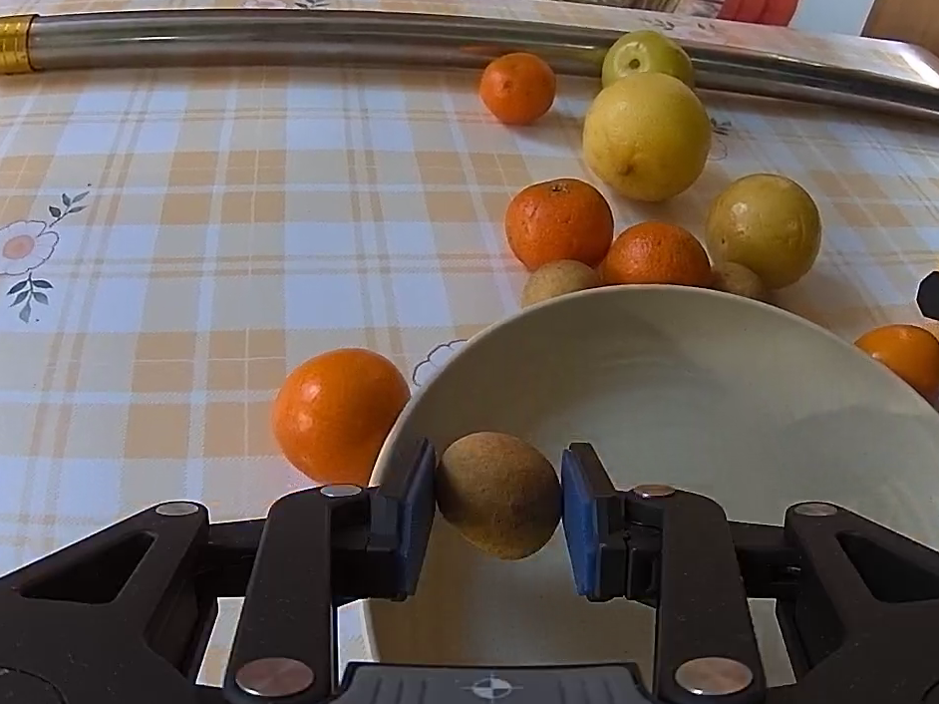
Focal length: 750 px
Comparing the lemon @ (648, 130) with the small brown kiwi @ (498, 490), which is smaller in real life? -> small brown kiwi
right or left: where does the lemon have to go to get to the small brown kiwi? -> left
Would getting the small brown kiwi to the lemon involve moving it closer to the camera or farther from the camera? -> farther
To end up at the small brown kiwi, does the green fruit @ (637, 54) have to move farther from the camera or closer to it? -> closer
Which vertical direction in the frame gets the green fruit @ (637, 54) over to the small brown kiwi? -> down
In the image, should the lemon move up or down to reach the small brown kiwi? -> down
